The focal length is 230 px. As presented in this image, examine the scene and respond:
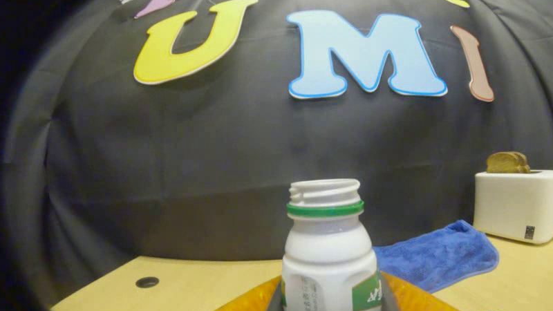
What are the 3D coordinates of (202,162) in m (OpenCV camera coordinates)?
(-0.154, 0.012, 0.433)

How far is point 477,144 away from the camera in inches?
15.38

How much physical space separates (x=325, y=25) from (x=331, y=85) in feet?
0.64

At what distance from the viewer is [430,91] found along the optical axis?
0.39 m

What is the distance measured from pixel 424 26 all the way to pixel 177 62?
2.199ft

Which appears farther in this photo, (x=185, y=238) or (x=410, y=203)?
(x=185, y=238)

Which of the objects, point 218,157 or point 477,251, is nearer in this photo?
point 477,251

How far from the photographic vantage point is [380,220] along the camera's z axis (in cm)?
39.5

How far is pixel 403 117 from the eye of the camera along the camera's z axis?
1.307 feet

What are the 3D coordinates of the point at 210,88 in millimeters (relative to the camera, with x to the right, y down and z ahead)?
(-147, -162, 439)

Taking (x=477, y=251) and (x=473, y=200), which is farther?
(x=473, y=200)

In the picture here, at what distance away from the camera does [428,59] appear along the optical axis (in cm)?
40.5

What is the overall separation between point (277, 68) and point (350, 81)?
15.5 centimetres

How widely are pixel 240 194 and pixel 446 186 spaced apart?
18.23 inches

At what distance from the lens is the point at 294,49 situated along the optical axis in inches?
17.01

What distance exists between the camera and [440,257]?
23.9cm

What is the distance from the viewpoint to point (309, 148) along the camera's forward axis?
1.348ft
